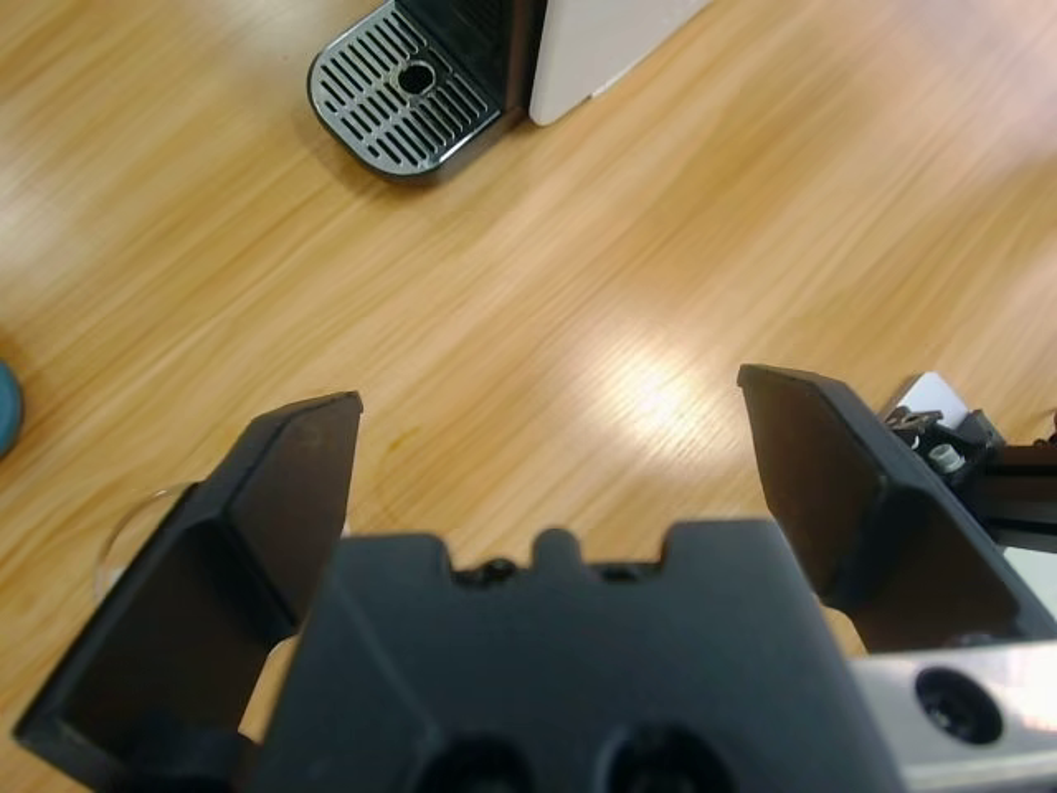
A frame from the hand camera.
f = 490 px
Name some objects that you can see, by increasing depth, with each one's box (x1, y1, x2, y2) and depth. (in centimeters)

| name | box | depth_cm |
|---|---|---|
| blue round object | [0, 362, 23, 456] | 23.0 |
| white black coffee machine | [309, 0, 709, 182] | 25.1 |

